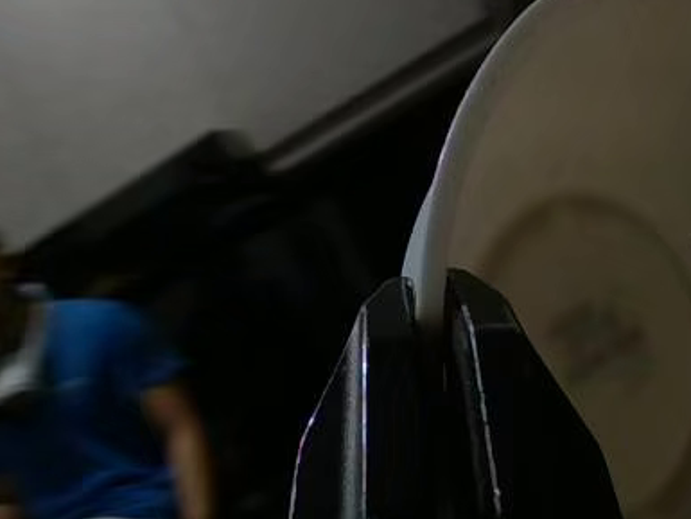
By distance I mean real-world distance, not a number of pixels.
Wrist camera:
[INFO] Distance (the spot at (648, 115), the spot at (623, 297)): 4.1 cm
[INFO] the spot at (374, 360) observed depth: 8.1 cm
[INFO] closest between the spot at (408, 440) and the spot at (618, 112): The spot at (408, 440)
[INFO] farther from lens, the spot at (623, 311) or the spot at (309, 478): The spot at (623, 311)
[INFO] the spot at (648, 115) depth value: 15.6 cm
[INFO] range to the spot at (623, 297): 16.4 cm
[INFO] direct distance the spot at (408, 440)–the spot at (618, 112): 10.7 cm
